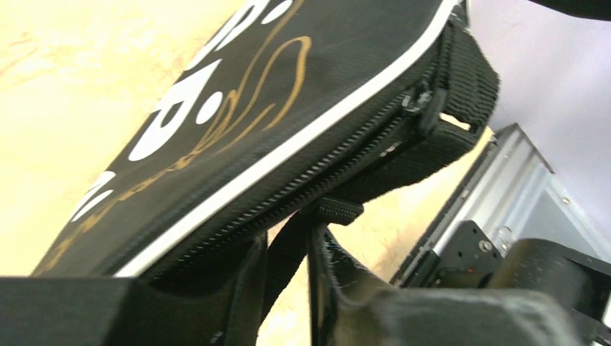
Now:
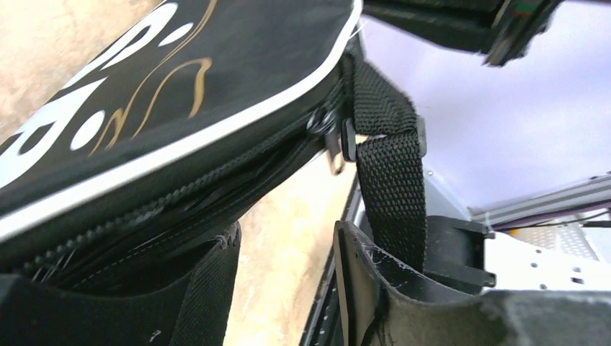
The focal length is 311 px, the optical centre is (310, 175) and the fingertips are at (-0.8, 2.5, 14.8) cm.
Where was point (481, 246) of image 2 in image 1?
[606, 294]
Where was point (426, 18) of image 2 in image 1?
out of view
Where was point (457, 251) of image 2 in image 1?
[567, 289]
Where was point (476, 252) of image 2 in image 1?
[599, 301]
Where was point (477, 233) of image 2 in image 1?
[604, 275]
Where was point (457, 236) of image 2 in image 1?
[571, 272]
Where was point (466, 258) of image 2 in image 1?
[578, 300]
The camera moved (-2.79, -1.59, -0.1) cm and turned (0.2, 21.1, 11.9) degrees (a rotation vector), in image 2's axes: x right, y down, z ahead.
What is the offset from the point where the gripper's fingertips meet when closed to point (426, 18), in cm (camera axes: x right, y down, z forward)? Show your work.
Same point in image 1: out of view, so can't triangulate
Estimated depth ≈ 13.1 cm
Right of the camera = (x - centre x) * depth / focal length = (426 - 310) * 13.1 / 311 = 4.9 cm
Down from the camera = (y - centre y) * depth / focal length = (18 - 175) * 13.1 / 311 = -6.6 cm
Offset = (right, down, depth) - fingertips = (4.9, -6.6, 13.1) - (-0.8, 2.5, 14.8) = (5.7, -9.1, -1.7) cm
If I closed now, would that point be between the fingertips? no
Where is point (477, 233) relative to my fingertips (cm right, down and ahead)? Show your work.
Same point in image 1: (604, 275)
Lens distortion: small
With the camera's turn undone = (604, 275) rotated by (-0.2, -21.1, -11.9) degrees = (448, 215)
Shift in x = 448 - 477 = -29 px
Pixels from centre = 448 - 310 = 138 px
Depth = (focal length * move right - pixels from centre * move ahead) / shift = (311 * (-2.79) - 138 * (-0.1)) / (-29) = (-867.69 - (-13.8)) / (-29) = -853.89 / (-29) = 29.4 cm
Right of the camera ≈ 16.0 cm
Down from the camera ≈ 5.5 cm
Offset = (right, down, depth) - fingertips = (16.0, 5.5, 29.4) - (-0.8, 2.5, 14.8) = (16.8, 3.0, 14.6) cm
If I closed now, would that point be between the fingertips? no
